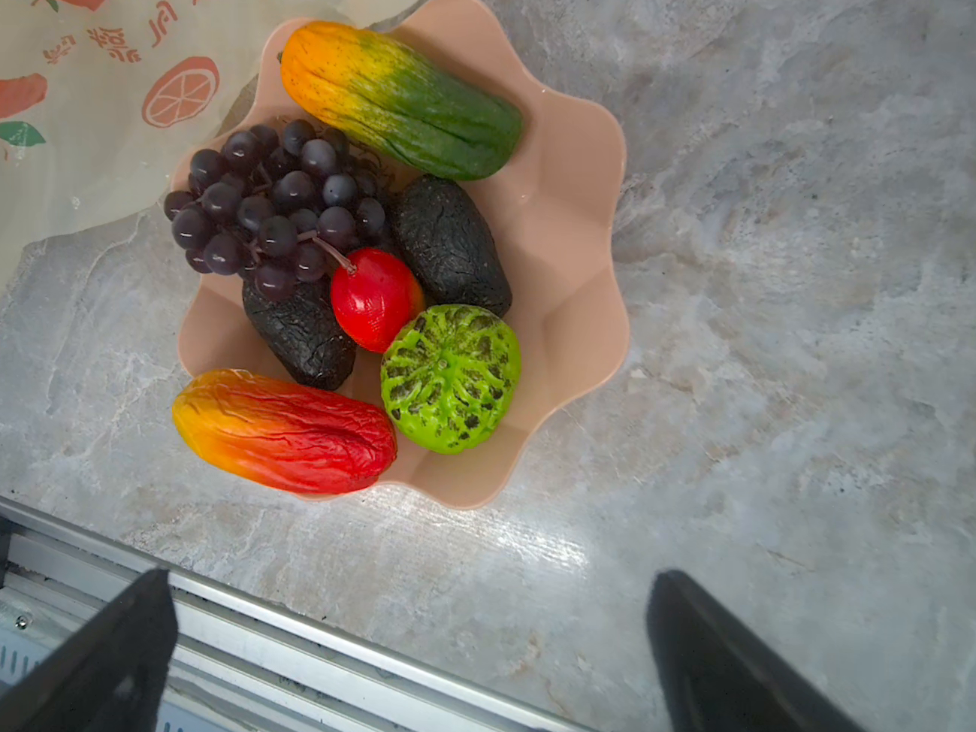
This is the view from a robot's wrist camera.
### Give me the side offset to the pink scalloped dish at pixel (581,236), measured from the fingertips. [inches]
Should be 3.3 in right.

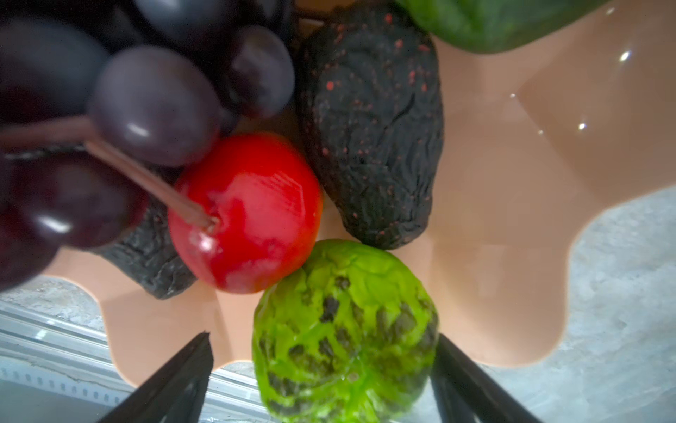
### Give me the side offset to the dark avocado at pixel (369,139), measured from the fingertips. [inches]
Should be 0.5 in right.

